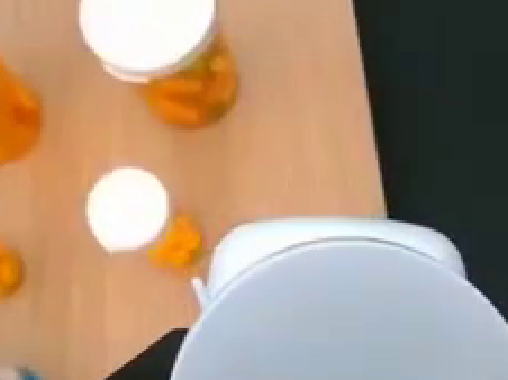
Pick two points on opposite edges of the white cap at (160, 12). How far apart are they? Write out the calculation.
True span ~ 4.4 cm
Opposite edges: (79, 12), (214, 12)
Apparent span = 214 - 79 = 135 px
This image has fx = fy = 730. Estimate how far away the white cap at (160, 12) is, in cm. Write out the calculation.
Depth = focal length * true span / apparent span = 730 * 4.4 / 135 = 23.8 cm
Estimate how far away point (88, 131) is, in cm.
30.0
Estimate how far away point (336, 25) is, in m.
0.294
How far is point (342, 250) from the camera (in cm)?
7.8
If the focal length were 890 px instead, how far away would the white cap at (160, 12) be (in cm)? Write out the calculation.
Depth = focal length * true span / apparent span = 890 * 4.4 / 135 = 29.0 cm
